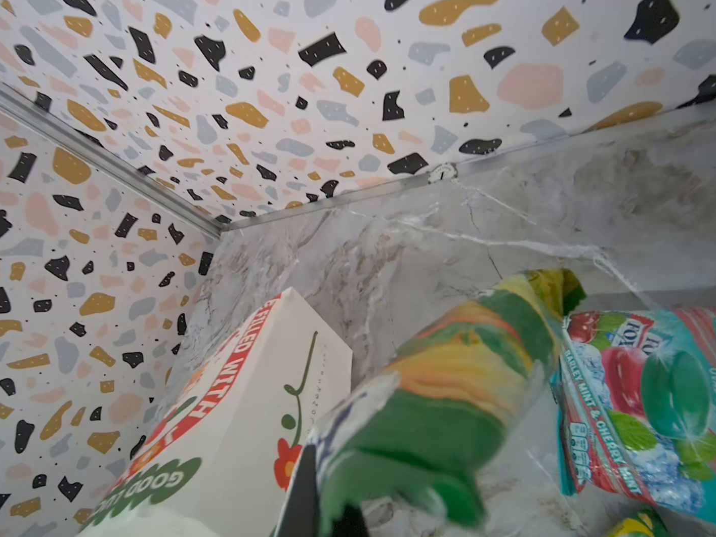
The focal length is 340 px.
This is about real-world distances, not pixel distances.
A straight line from the spot at pixel column 137, row 268 to the spot at pixel column 280, row 132 would be 44.9 cm long.
Between the spot at pixel column 39, row 512 and the spot at pixel column 477, row 35, the object deeper in the scene is the spot at pixel column 39, row 512.
Out of the spot at pixel column 280, row 132 and the spot at pixel column 492, row 76, closest to the camera is the spot at pixel column 492, row 76.
Measured in 3D, the distance from the spot at pixel column 492, row 76 to the spot at pixel column 477, row 35 is 4.7 cm.
The distance from the camera to the spot at pixel column 439, row 191 is 45.9 cm.
The depth at the spot at pixel column 137, row 268 is 68.9 cm.
The depth of the spot at pixel column 581, row 258 is 33.3 cm.
Measured point to point, the spot at pixel column 581, row 258 and the spot at pixel column 439, row 191 are 18.0 cm apart.
